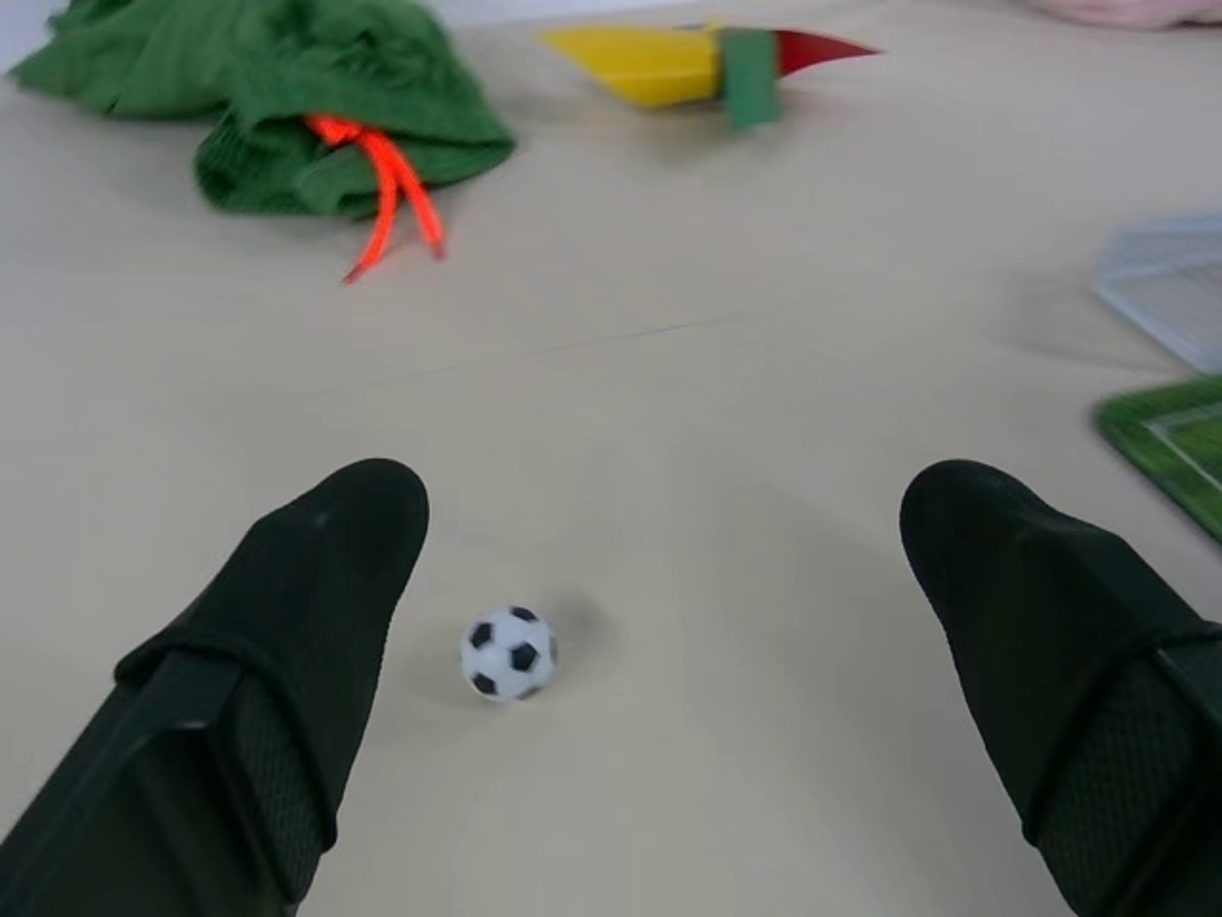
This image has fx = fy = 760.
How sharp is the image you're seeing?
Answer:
Somewhat soft, with blur toward the background
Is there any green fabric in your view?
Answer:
Yes, there is a crumpled piece of green fabric at the top left.
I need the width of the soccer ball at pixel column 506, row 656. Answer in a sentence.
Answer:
Side to side, the width of the soccer ball at pixel column 506, row 656 is about 0.9 inches.
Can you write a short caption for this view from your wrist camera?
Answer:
Two dark gripper fingers reach over a pale surface with a few colourful items scattered around.
